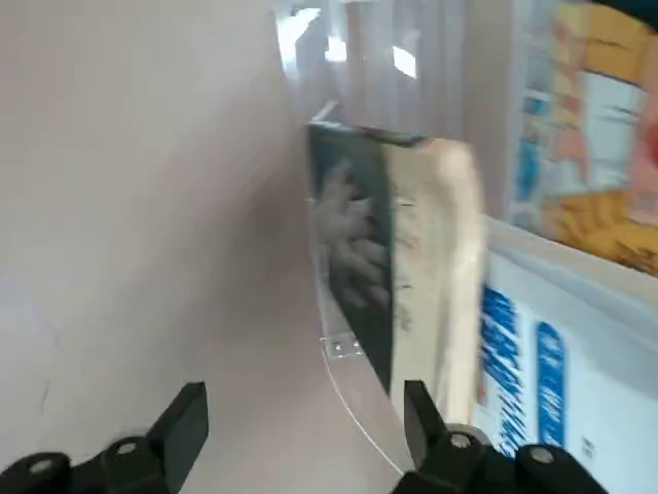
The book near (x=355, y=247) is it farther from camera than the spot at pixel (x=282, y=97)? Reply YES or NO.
NO
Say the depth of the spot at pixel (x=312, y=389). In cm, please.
The depth is 44.6 centimetres.
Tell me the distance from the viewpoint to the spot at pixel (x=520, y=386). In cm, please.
I'd say 18.2 centimetres.
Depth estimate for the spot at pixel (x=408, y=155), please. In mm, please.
Maybe 179 millimetres.
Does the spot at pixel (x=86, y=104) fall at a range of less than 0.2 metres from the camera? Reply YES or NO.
NO
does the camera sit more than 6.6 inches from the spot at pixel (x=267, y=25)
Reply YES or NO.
YES
